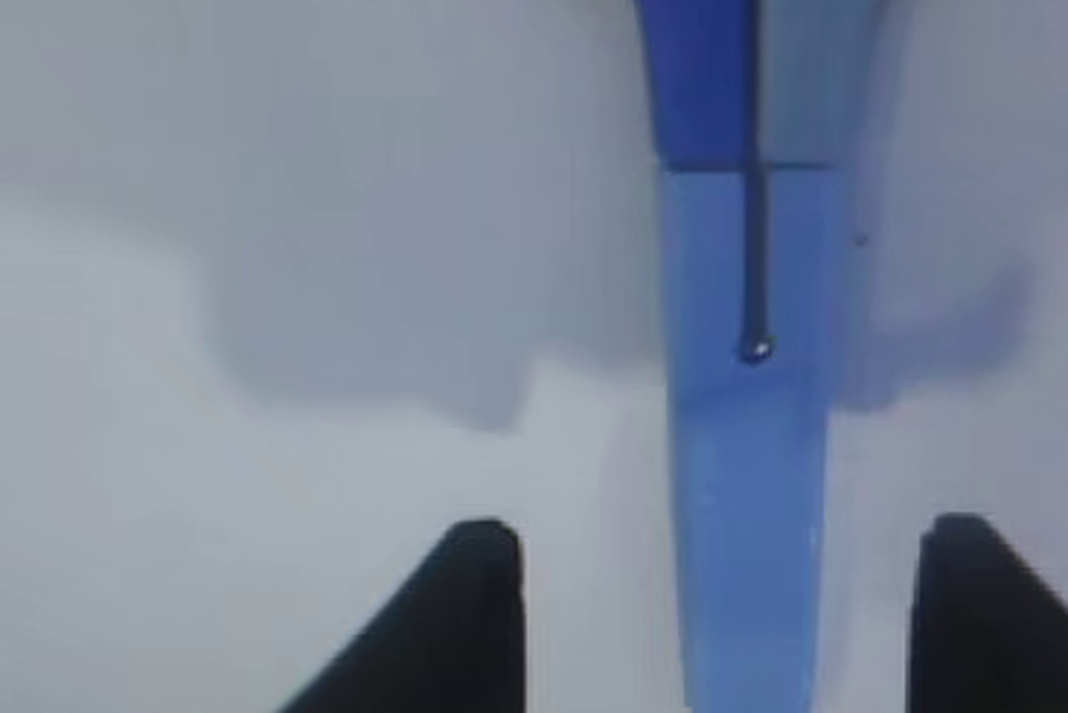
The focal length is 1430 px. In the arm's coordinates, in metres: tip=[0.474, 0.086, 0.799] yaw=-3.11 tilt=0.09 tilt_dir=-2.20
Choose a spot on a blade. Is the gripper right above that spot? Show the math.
Blade: at (746, 420)
Going straight down, the gripper lands at: (702, 468)
Gap right in the image ≈ 0.005 m
Gap up in the image ≈ 0.006 m
Image right, in the arm's axes = (cos(yaw), sin(yaw)) = (cos(-3.11), sin(-3.11)) = (-1.000, -0.032)
Image up, in the arm's axes = (-sin(yaw), cos(yaw)) = (0.032, -1.000)
Move = gap right × image right + gap up × image up = 0.005 × (-1.000, -0.032) + 0.006 × (0.032, -1.000) = (-0.005, -0.006) m
New position = tip + move = (0.474, 0.086) + (-0.005, -0.006) = (0.469, 0.080) m
Distance to move = √((-0.005)² + (-0.006)²) = 0.008 m
Lined up (within 0.02 m)? 0.008 < 0.02, so yes
